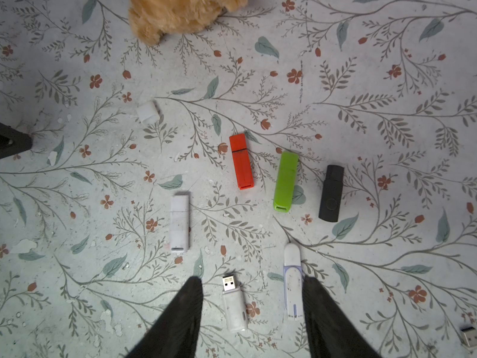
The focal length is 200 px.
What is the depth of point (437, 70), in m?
0.217
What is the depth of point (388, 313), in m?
0.198
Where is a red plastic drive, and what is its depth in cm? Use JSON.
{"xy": [241, 161], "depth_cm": 21.4}
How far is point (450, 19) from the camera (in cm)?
22.1
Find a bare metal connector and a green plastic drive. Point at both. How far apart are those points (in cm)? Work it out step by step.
Bare metal connector: at (229, 284), depth: about 20.5 cm
Green plastic drive: at (284, 181), depth: about 20.7 cm
Gap across the image: about 11.4 cm
Depth gap = 20.7 - 20.5 = 0.2 cm
Total distance = sqrt(gap across the image^2 + depth gap^2) = sqrt(11.4^2 + 0.2^2) = 11.4 cm
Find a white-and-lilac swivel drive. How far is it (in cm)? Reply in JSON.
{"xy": [292, 281], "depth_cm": 19.8}
